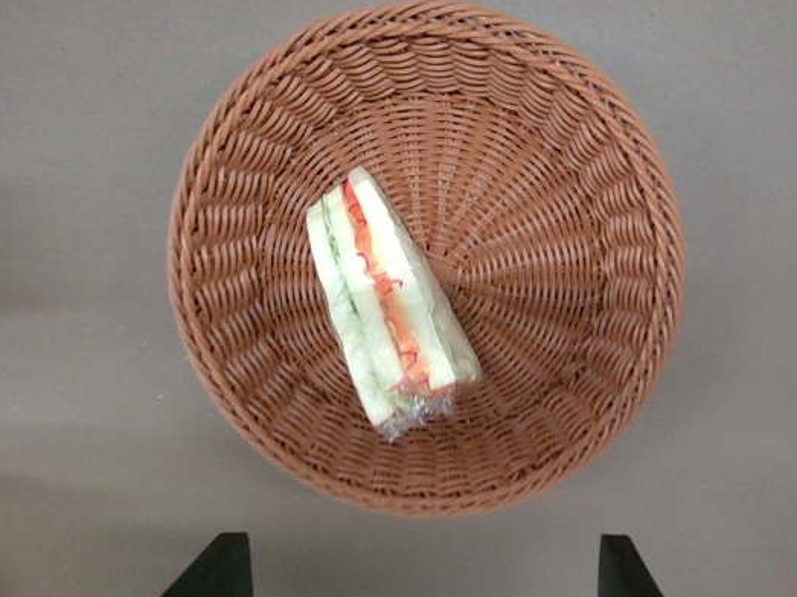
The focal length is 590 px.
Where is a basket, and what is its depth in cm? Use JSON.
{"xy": [521, 171], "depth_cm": 35.5}
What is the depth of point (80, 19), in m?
0.346
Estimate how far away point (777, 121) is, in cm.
36.3
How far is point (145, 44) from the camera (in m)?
0.350
